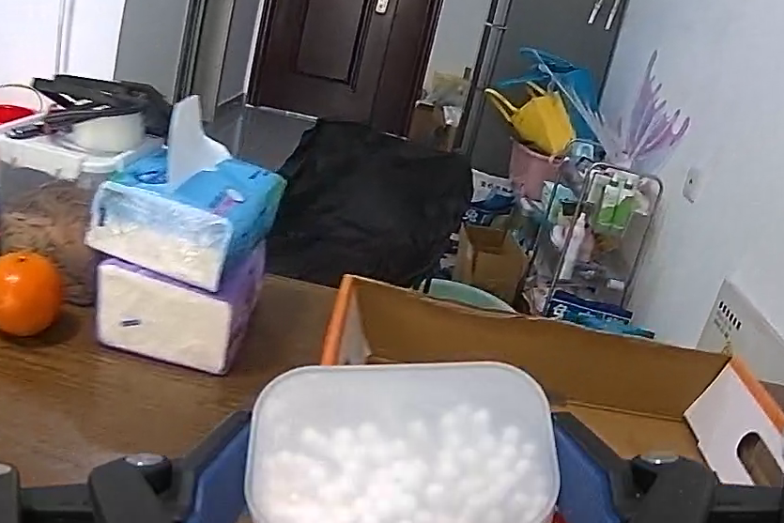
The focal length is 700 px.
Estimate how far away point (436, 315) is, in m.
0.53
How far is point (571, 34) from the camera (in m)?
2.94
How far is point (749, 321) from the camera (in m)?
1.40
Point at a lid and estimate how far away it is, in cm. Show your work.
Location: (363, 460)
Edge pixels: (248, 459), (556, 459)
Span in the image = 556 - 248 = 308 px
Real span ≈ 5.4 cm
Depth = focal length × real span / span in the image = 700 × 5.4 / 308 = 12.3 cm
